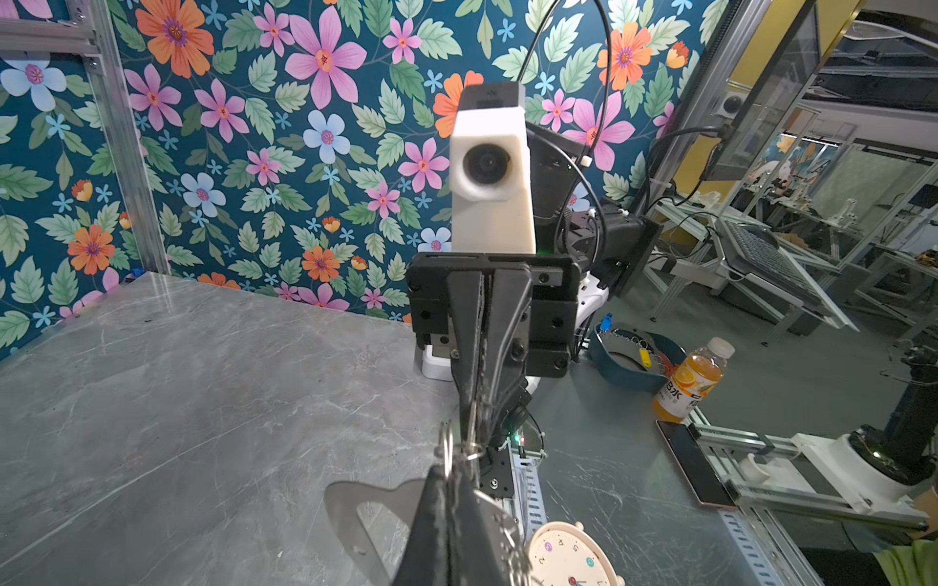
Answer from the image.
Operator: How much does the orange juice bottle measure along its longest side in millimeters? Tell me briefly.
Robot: I'd say 205 mm.
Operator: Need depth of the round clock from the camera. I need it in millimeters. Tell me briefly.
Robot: Maybe 437 mm.
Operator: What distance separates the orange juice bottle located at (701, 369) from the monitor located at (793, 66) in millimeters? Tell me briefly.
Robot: My estimate is 481 mm.
